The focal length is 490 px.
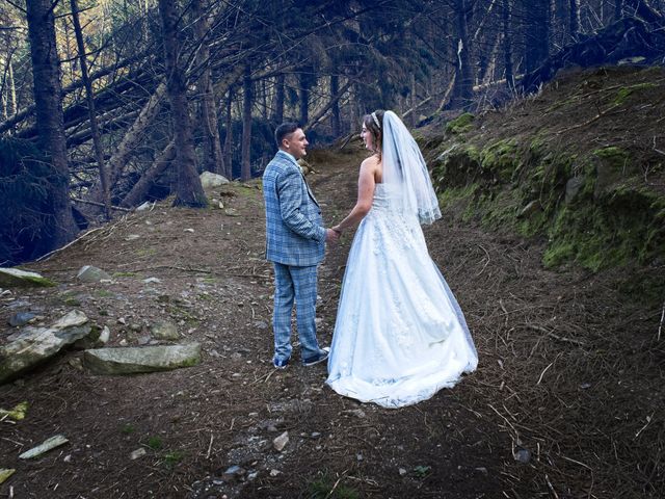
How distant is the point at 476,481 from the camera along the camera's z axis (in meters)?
2.90

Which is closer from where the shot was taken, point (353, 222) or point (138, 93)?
point (353, 222)

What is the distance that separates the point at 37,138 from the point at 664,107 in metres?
13.1

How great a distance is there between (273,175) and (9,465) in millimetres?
2774

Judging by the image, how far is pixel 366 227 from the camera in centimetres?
446

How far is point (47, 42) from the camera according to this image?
36.3 ft

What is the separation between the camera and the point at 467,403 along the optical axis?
3.67 metres

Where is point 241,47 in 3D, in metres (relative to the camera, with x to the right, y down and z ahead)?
(-2.47, -5.50, 13.44)

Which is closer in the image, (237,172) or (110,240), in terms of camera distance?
(110,240)

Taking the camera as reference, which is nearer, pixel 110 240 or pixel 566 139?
pixel 566 139

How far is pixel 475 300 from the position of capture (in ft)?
17.5

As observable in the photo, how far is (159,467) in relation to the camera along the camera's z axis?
3131 mm

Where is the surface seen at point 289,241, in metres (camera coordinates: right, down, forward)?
(-0.37, -0.07, 4.29)

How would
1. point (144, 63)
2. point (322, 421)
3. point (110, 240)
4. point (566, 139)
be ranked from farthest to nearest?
point (144, 63) > point (110, 240) > point (566, 139) > point (322, 421)

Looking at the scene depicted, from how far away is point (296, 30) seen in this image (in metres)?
13.8

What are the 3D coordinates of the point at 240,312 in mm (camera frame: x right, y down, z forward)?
(-1095, 749, 5879)

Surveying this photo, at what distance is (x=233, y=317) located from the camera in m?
5.70

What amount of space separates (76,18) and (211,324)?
8805mm

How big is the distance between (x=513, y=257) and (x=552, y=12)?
1479 cm

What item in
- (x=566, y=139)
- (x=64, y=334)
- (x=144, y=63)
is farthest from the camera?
(x=144, y=63)

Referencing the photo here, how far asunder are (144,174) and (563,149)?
1250 cm

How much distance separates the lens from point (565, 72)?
33.8ft

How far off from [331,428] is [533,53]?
1790 centimetres
